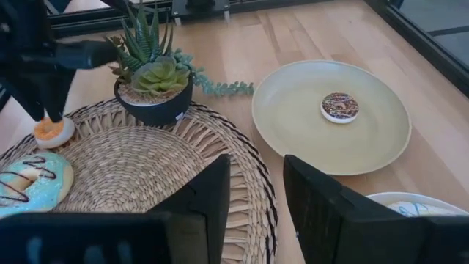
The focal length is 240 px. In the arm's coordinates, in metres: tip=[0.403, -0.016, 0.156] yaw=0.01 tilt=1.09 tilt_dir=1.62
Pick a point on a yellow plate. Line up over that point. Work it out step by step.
Yellow plate: at (308, 139)
Where the gripper would land: (256, 259)
Gap right in the image: about 0.074 m
Gap up in the image: about 0.136 m
Image right, in the arm's axes = (cos(yaw), sin(yaw)) = (cos(0.01), sin(0.01)) = (1.000, 0.010)
Image up, in the arm's axes = (-sin(yaw), cos(yaw)) = (-0.010, 1.000)
Move = gap right * image right + gap up * image up = 0.074 * (1.000, 0.010) + 0.136 * (-0.010, 1.000) = (0.073, 0.137) m
Target = tip + move = (0.403, -0.016) + (0.073, 0.137) = (0.476, 0.121) m
Distance to move = sqrt(0.073^2 + 0.137^2) = 0.155 m
Lined up before the move (within 0.02 m)? 0.155 >= 0.02, so no
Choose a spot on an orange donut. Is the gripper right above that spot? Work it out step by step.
Orange donut: at (53, 131)
Where the gripper would land: (256, 259)
Gap right in the image: about -0.263 m
Gap up in the image: about 0.152 m
Image right, in the arm's axes = (cos(yaw), sin(yaw)) = (cos(0.01), sin(0.01)) = (1.000, 0.010)
Image up, in the arm's axes = (-sin(yaw), cos(yaw)) = (-0.010, 1.000)
Move = gap right * image right + gap up * image up = -0.263 * (1.000, 0.010) + 0.152 * (-0.010, 1.000) = (-0.265, 0.149) m
Target = tip + move = (0.403, -0.016) + (-0.265, 0.149) = (0.138, 0.133) m
Distance to move = sqrt((-0.265)^2 + 0.149^2) = 0.304 m
Lined up (within 0.02 m)? 0.304 >= 0.02, so no
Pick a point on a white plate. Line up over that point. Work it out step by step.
White plate: at (418, 209)
Where the gripper would land: (256, 259)
Gap right in the image: about 0.150 m
Gap up in the image: about 0.032 m
Image right, in the arm's axes = (cos(yaw), sin(yaw)) = (cos(0.01), sin(0.01)) = (1.000, 0.010)
Image up, in the arm's axes = (-sin(yaw), cos(yaw)) = (-0.010, 1.000)
Move = gap right * image right + gap up * image up = 0.150 * (1.000, 0.010) + 0.032 * (-0.010, 1.000) = (0.150, 0.034) m
Target = tip + move = (0.403, -0.016) + (0.150, 0.034) = (0.553, 0.018) m
Distance to move = sqrt(0.150^2 + 0.034^2) = 0.154 m
Lined up before the move (within 0.02 m)? 0.154 >= 0.02, so no
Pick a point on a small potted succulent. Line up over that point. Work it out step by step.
Small potted succulent: at (153, 81)
Where the gripper would land: (256, 259)
Gap right in the image: about -0.111 m
Gap up in the image: about 0.173 m
Image right, in the arm's axes = (cos(yaw), sin(yaw)) = (cos(0.01), sin(0.01)) = (1.000, 0.010)
Image up, in the arm's axes = (-sin(yaw), cos(yaw)) = (-0.010, 1.000)
Move = gap right * image right + gap up * image up = -0.111 * (1.000, 0.010) + 0.173 * (-0.010, 1.000) = (-0.113, 0.172) m
Target = tip + move = (0.403, -0.016) + (-0.113, 0.172) = (0.290, 0.156) m
Distance to move = sqrt((-0.113)^2 + 0.172^2) = 0.206 m
Lined up before the move (within 0.02 m)? 0.206 >= 0.02, so no
